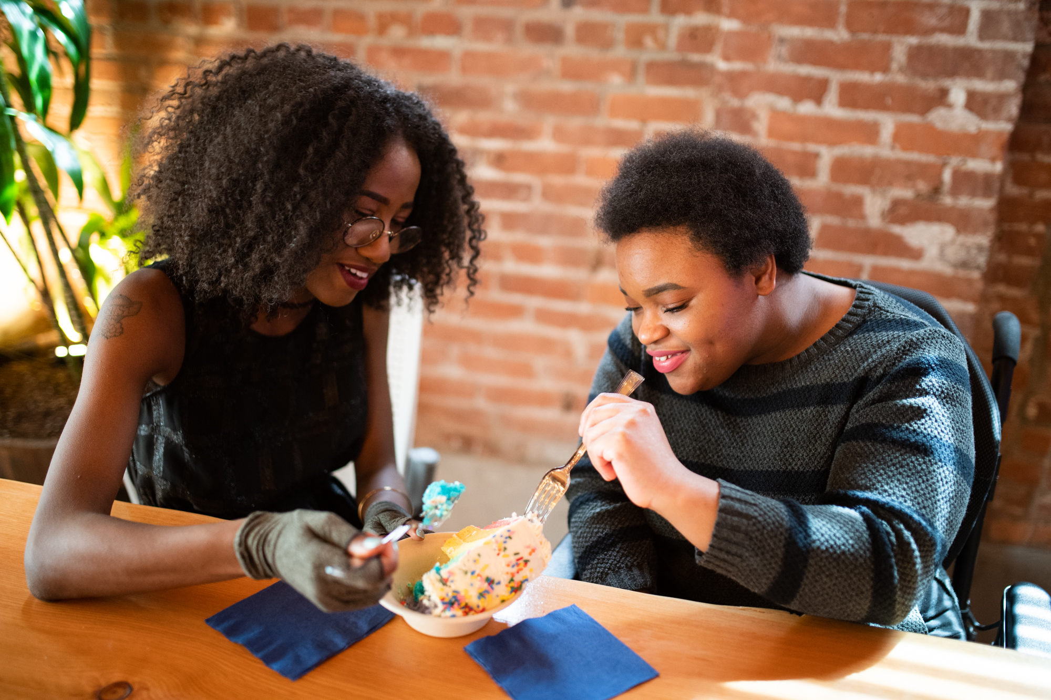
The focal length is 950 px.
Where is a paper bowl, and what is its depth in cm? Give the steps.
Position in the image: (412, 573)
Edge pixels: (397, 543), (463, 634)
Apparent size = √((463 − 397)² + (634 − 543)²) = 112 px
Physical size ≈ 10.4 cm
Depth = focal length × physical size / apparent size = 950 × 10.4 / 112 = 88.2 cm
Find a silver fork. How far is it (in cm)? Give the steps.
Position in the image: (562, 472)
Edge pixels: (535, 513), (637, 372)
Apparent size = √((637 − 535)² + (513 − 372)²) = 174 px
Physical size ≈ 18.6 cm
Depth = focal length × physical size / apparent size = 950 × 18.6 / 174 = 101.6 cm
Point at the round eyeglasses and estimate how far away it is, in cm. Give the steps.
Position in the image: (377, 229)
Edge pixels: (346, 231), (422, 237)
Apparent size = √((422 − 346)² + (237 − 231)²) = 76 px
Physical size ≈ 9.0 cm
Depth = focal length × physical size / apparent size = 950 × 9.0 / 76 = 112.5 cm
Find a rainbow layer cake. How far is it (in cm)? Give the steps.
Position in the image: (481, 567)
Edge pixels: (410, 607), (542, 534)
Apparent size = √((542 − 410)² + (607 − 534)²) = 151 px
Physical size ≈ 13.5 cm
Depth = focal length × physical size / apparent size = 950 × 13.5 / 151 = 84.9 cm
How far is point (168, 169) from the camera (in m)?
1.099
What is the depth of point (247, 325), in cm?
113.6
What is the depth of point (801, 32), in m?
1.493
